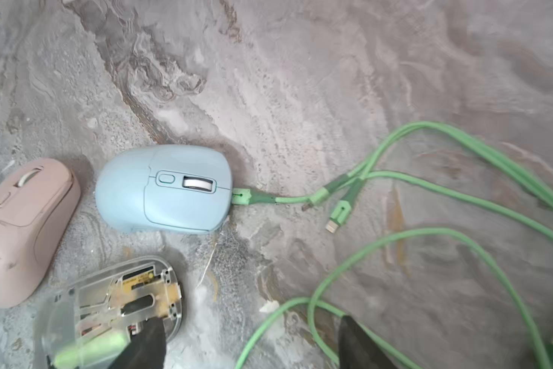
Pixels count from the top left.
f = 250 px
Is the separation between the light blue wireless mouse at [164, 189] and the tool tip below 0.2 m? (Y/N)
Y
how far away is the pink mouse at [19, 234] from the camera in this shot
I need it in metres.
0.177
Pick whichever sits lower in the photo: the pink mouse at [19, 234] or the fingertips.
the fingertips
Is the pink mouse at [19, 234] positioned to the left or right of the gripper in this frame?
left
